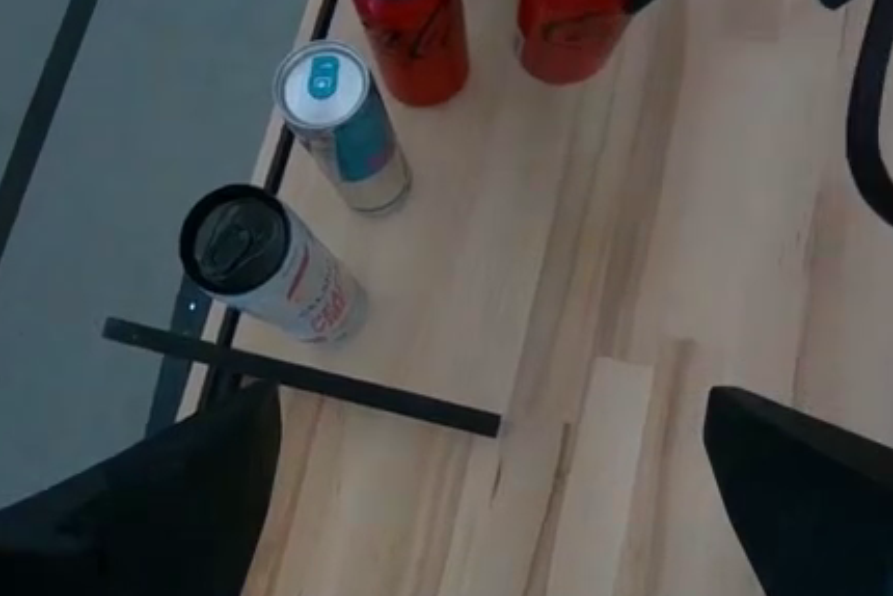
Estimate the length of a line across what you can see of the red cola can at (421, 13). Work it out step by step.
Real size ≈ 6.0 cm
Edges: (363, 19), (462, 9)
Apparent size = √((462 − 363)² + (19 − 9)²) = 100 px
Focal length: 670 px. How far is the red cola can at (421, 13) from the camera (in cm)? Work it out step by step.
Depth = focal length × real size / apparent size = 670 × 6.0 / 100 = 40.2 cm
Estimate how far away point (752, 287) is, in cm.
47.8
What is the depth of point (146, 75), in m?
1.556
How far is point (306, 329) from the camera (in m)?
0.387
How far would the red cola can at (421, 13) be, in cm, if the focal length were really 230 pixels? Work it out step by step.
Depth = focal length × real size / apparent size = 230 × 6.0 / 100 = 13.8 cm
